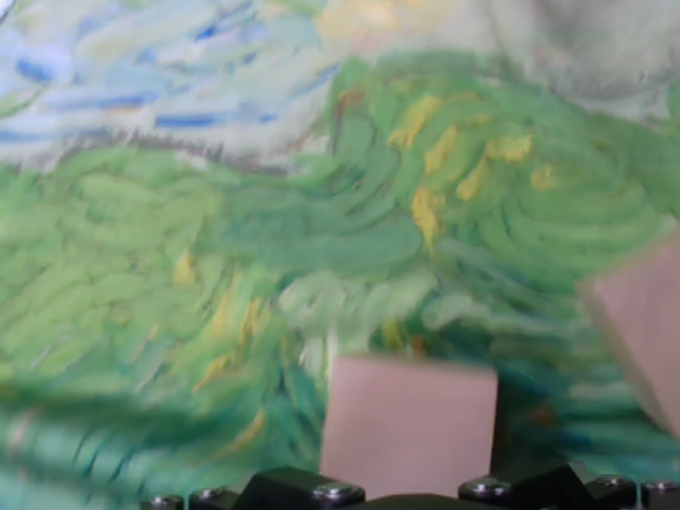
From this vantage point, how far off is the point at (531,369)?
Answer:
Somewhere near 302 millimeters.
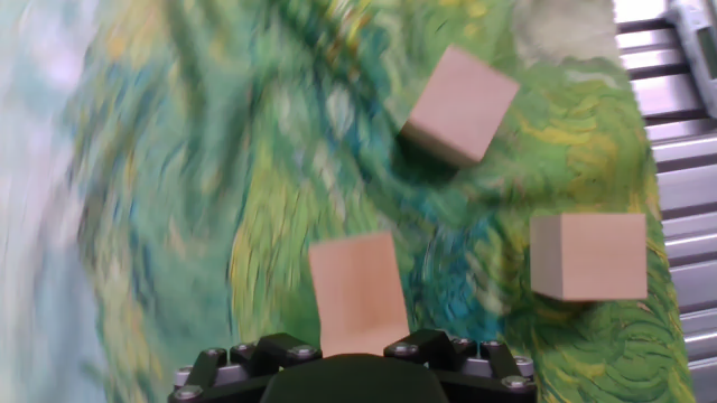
From this vantage point, how far off is the point at (140,147)?
Answer:
Somewhere near 388 millimeters.
